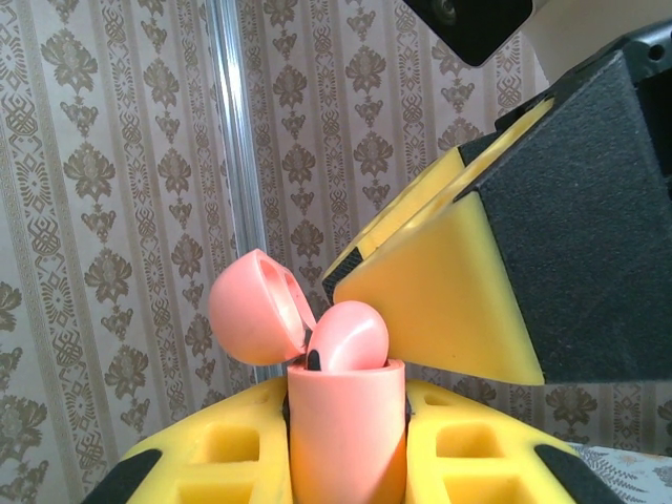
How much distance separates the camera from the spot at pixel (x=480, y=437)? approximately 2.7 inches
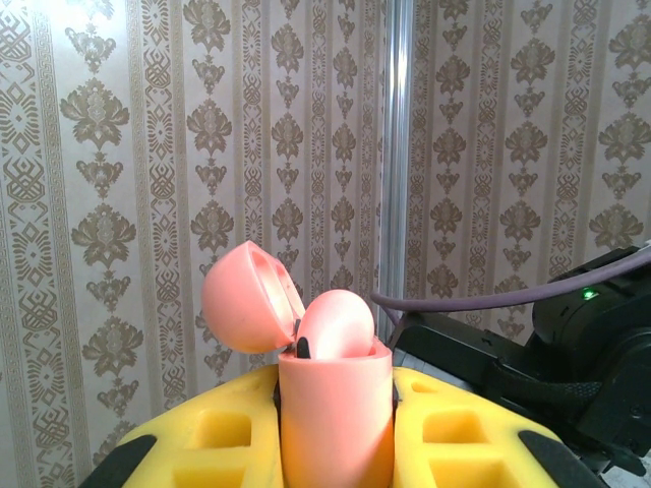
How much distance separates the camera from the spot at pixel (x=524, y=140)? approximately 26.9 inches
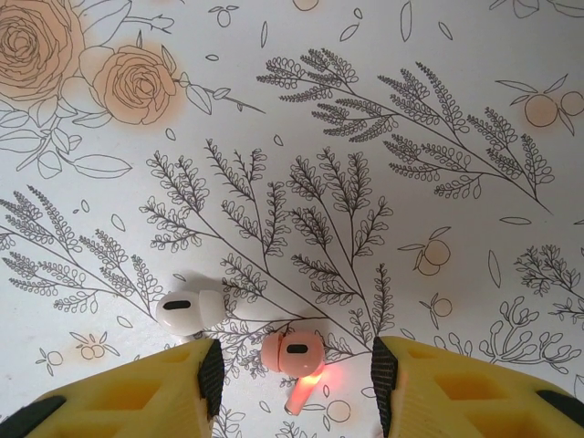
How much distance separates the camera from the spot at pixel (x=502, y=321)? approximately 5.1 inches
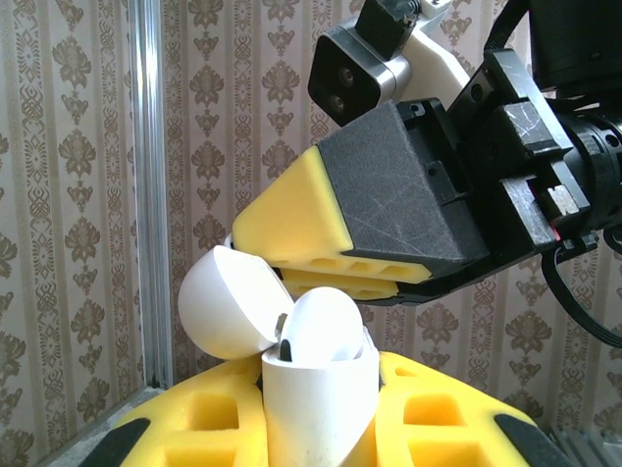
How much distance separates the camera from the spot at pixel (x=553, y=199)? approximately 4.4 inches
